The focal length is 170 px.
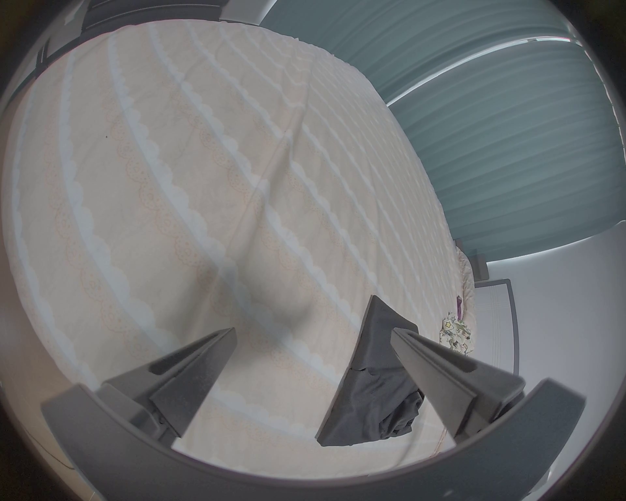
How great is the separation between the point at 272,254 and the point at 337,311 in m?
0.108

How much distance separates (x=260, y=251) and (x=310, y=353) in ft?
0.392

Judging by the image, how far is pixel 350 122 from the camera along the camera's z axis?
1.146ft

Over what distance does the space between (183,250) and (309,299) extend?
0.424 ft

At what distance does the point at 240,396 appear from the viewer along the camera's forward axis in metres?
0.111

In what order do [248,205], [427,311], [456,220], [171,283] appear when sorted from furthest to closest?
[456,220] > [427,311] > [248,205] > [171,283]

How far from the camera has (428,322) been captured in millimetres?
416

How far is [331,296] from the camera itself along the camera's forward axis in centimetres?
19.9

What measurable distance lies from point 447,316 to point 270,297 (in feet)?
2.626

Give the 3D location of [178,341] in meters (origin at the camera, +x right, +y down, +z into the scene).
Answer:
(-0.099, 0.067, 0.095)

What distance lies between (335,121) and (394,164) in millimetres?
279

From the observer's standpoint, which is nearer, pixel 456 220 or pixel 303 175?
pixel 303 175

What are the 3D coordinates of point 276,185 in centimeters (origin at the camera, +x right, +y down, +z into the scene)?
(-4.0, -7.3, 18.0)

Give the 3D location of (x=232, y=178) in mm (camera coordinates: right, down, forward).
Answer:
(-78, -70, 147)

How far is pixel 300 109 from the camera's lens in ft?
0.760

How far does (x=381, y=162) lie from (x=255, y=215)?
0.404 m

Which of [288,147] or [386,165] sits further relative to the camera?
[386,165]

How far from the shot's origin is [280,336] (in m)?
0.149

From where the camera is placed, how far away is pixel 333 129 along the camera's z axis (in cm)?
28.7

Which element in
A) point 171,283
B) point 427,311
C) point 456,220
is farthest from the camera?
point 456,220

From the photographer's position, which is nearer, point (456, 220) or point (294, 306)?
point (294, 306)

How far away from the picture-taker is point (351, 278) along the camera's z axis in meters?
0.229

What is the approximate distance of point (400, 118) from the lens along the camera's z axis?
1030 mm
